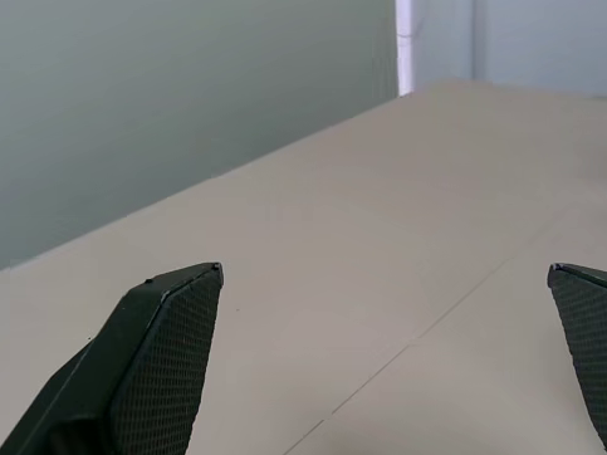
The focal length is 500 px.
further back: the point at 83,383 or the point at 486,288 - The point at 486,288.
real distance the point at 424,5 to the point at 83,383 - 111.2 cm.
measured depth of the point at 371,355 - 34.4 cm.
